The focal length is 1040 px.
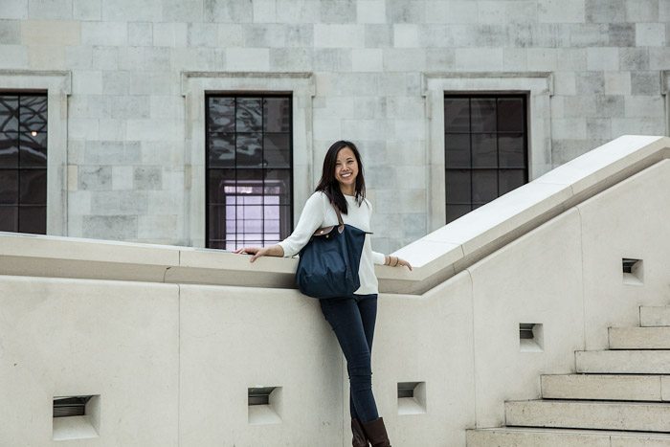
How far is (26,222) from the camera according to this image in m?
14.8

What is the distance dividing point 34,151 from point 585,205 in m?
9.01

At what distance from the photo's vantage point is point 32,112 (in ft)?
49.0

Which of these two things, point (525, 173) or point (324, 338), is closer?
point (324, 338)

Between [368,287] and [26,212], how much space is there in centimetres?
944

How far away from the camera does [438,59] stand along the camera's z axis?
1502 cm

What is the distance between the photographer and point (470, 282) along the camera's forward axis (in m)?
7.74

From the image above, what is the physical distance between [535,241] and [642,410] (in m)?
1.72

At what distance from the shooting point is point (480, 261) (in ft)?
25.7

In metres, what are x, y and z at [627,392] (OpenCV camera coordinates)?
(2.08, 1.21, 7.39)

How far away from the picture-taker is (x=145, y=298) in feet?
19.2

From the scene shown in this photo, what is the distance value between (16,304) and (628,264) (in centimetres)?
557

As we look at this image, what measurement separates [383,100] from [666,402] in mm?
8431

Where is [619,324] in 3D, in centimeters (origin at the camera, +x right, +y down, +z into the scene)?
(237, 83, 862)

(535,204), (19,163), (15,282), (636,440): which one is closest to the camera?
(15,282)

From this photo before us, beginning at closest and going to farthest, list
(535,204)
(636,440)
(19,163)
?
(636,440) < (535,204) < (19,163)

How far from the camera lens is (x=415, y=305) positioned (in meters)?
7.38

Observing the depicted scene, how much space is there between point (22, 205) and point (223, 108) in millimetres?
3193

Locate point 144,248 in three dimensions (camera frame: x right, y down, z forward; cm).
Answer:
(-107, 14, 582)

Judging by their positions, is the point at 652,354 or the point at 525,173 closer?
the point at 652,354

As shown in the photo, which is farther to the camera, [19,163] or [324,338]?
[19,163]

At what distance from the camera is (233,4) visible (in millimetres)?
14859

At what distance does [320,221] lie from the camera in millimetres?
6582
